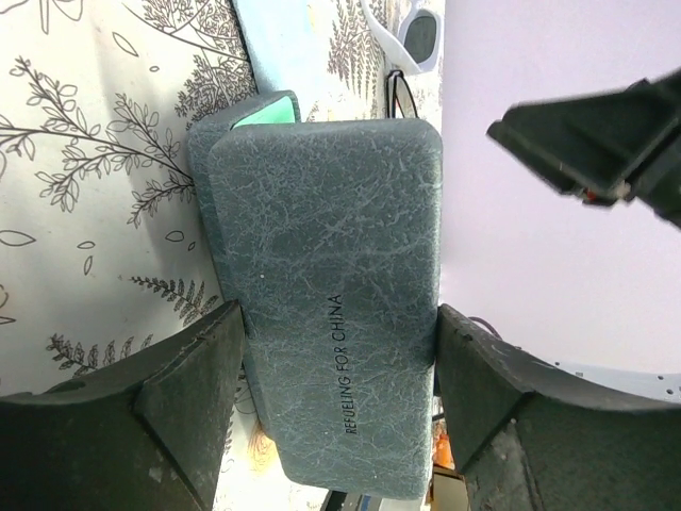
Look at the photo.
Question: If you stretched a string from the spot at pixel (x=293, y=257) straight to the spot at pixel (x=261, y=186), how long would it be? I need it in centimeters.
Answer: about 2 centimeters

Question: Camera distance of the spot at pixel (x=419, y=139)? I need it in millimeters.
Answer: about 103 millimeters

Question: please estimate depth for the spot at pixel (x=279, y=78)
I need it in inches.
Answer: about 8 inches

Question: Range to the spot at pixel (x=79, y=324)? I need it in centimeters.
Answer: about 11 centimeters

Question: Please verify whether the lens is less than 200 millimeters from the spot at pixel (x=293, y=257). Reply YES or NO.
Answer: YES

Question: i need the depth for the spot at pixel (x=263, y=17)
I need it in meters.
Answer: about 0.18 meters

